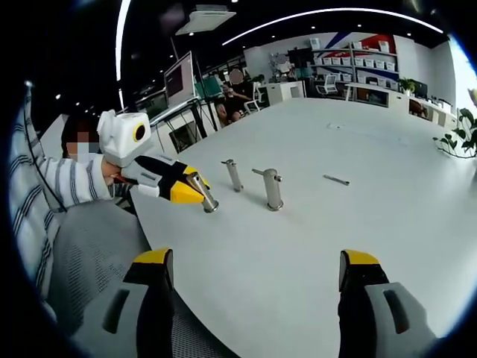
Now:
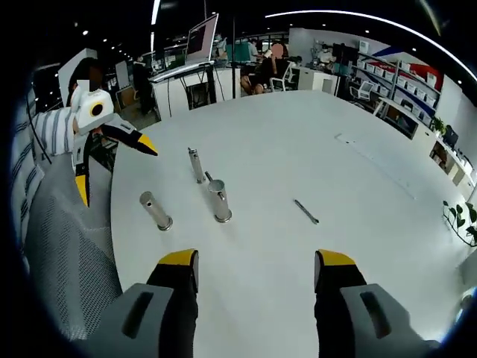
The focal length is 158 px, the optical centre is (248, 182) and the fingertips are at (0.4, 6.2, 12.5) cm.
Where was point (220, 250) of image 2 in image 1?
[286, 230]
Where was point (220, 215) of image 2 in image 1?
[274, 203]
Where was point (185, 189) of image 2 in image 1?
[228, 199]
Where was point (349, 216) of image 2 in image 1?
[368, 172]
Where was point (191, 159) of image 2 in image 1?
[228, 168]
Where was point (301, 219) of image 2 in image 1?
[336, 186]
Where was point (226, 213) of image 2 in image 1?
[278, 202]
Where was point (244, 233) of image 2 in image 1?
[299, 211]
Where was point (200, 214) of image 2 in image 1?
[254, 211]
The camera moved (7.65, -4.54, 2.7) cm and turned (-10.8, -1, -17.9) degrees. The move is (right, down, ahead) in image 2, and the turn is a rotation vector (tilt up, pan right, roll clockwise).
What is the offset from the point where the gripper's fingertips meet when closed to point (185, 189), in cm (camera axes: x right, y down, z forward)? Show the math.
Same point in image 1: (228, 199)
Lens distortion: too large to triangulate
Depth by eye ≈ 25.6 cm
Right of the camera ≈ -10.9 cm
Down from the camera ≈ 1.3 cm
Offset = (right, down, depth) − fingertips = (-10.9, 1.3, 25.6) − (0.4, 6.2, 12.5) = (-11.3, -4.9, 13.1) cm
Between the fingers? no
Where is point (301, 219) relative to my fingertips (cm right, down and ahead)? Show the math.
Same point in image 1: (336, 186)
Lens distortion: too large to triangulate
Depth by eye ≈ 21.6 cm
Right of the camera ≈ 7.7 cm
Down from the camera ≈ 5.4 cm
Offset = (right, down, depth) − fingertips = (7.7, 5.4, 21.6) − (0.4, 6.2, 12.5) = (7.3, -0.8, 9.1) cm
Between the fingers? no
